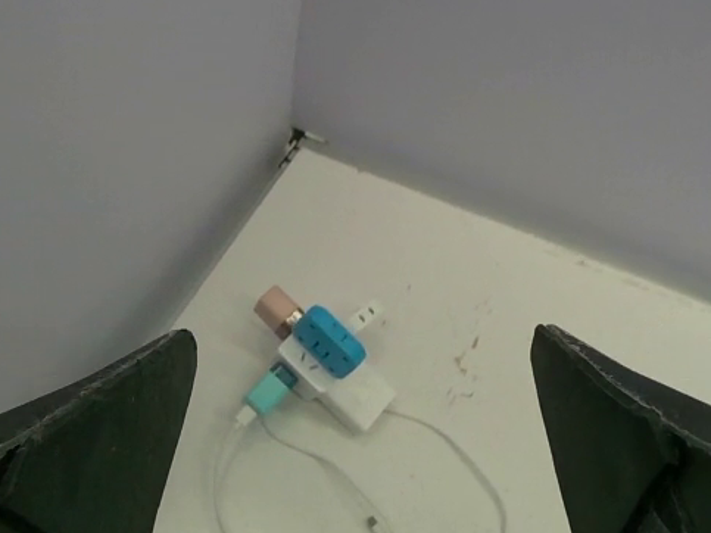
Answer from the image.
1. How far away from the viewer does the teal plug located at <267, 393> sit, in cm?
52.6 centimetres
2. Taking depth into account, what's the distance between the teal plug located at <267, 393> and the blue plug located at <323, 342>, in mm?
75 millimetres
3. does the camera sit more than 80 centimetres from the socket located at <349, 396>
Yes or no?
no
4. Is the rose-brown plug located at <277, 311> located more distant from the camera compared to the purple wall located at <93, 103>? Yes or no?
yes
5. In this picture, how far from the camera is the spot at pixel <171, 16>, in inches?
18.2 inches
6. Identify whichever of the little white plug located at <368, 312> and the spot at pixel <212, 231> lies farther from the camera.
the spot at pixel <212, 231>
